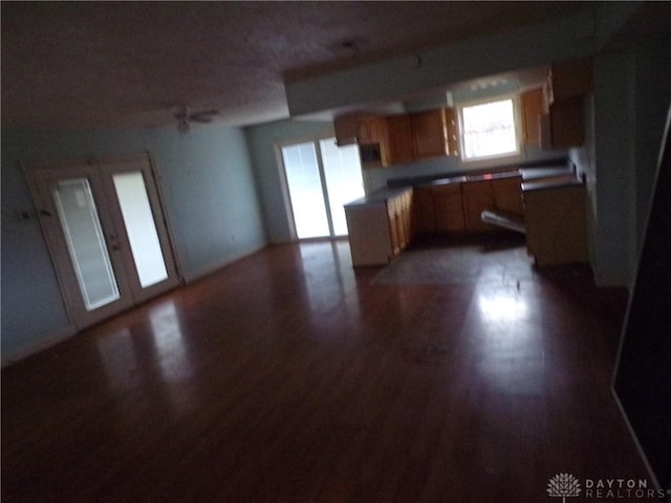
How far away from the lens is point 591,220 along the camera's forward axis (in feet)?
13.5

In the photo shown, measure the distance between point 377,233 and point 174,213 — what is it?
3.25 metres

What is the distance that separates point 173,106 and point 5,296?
8.71ft

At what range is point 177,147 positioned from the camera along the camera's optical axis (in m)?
6.69

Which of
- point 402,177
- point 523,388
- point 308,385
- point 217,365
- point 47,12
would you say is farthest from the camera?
point 402,177

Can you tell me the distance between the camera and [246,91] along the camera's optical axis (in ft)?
14.6

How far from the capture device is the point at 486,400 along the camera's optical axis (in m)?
2.45

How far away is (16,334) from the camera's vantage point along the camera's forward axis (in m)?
4.34

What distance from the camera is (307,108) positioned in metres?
4.41

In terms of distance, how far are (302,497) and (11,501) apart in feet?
5.47

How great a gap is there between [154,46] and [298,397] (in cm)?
245

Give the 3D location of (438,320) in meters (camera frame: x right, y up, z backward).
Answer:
(0.91, -0.61, -3.66)

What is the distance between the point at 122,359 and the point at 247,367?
146 cm

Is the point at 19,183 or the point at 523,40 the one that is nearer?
the point at 523,40

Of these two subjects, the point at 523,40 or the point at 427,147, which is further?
the point at 427,147

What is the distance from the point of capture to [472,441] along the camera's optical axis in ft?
7.03

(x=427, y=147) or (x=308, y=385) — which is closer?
(x=308, y=385)

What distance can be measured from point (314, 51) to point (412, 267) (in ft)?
9.83

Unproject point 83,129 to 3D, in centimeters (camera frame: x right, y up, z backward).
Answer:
(-319, 155, -523)

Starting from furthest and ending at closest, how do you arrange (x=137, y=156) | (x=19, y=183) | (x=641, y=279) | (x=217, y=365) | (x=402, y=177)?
(x=402, y=177) > (x=137, y=156) > (x=19, y=183) > (x=217, y=365) > (x=641, y=279)

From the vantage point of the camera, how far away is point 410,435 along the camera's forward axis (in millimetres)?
2266

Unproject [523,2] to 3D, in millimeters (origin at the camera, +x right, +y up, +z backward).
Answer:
(1298, 1718, -2854)

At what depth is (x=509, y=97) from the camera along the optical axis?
20.7 ft
